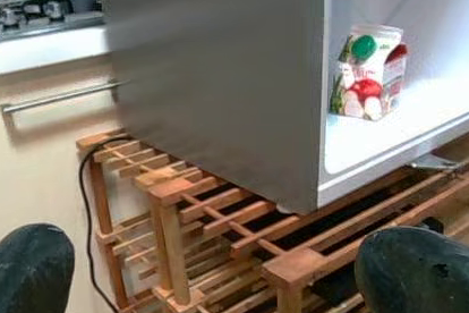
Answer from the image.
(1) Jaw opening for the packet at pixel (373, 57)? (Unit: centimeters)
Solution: I'd estimate 9.9 cm.
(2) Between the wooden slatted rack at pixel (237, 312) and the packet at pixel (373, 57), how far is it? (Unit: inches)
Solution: Looks like 16.2 in.
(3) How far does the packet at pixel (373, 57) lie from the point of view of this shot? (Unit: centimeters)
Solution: It's about 64.0 cm away.
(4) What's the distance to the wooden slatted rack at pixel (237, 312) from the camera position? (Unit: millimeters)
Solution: It's roughly 686 mm from the lens.
